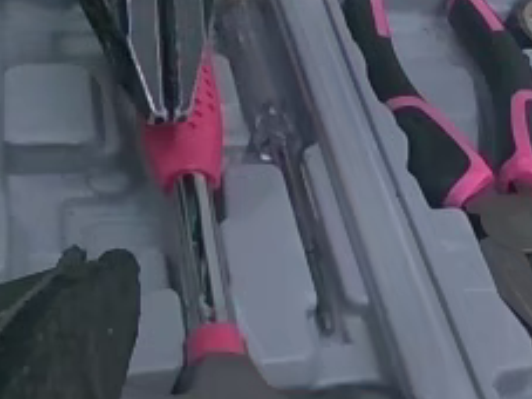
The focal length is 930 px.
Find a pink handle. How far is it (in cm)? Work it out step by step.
Pixel: (181, 149)
Endpoints: (139, 126), (221, 118)
Span in pixels = √((221 − 139)² + (126 − 118)²) = 82 px
Real span ≈ 2.0 cm
Depth = focal length × real span / span in pixels = 930 × 2.0 / 82 = 22.7 cm
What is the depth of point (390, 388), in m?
0.204
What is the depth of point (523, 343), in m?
0.218
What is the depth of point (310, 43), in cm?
27.7
